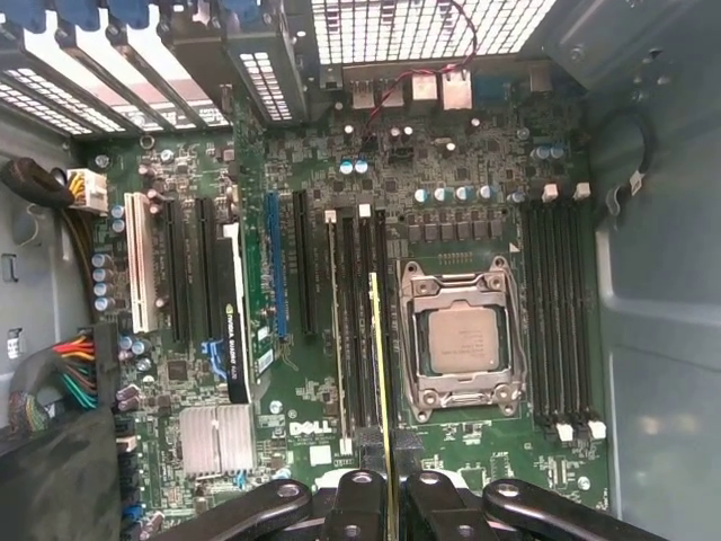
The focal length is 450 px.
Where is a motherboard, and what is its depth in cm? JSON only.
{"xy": [246, 237], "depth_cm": 21.8}
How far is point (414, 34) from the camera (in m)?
0.22
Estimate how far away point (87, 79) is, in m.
0.21
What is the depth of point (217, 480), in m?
0.28
